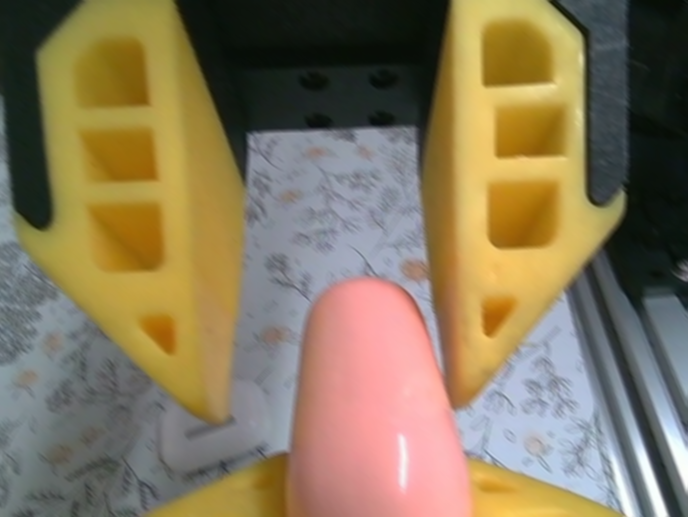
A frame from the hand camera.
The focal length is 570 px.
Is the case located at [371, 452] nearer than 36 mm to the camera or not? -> no
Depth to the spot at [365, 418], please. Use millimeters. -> The spot at [365, 418] sits about 65 mm away.
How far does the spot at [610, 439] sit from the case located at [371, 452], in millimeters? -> Best guess: 279 mm.
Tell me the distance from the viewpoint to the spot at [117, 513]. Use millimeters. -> It's about 302 mm away.
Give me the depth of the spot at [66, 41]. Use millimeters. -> 84 mm, roughly.
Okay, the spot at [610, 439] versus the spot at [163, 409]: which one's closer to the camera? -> The closer one is the spot at [610, 439].
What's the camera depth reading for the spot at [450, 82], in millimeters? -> I'd estimate 85 mm.
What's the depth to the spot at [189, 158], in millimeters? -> Around 86 mm.
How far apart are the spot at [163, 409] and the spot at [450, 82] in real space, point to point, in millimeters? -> It's about 308 mm.
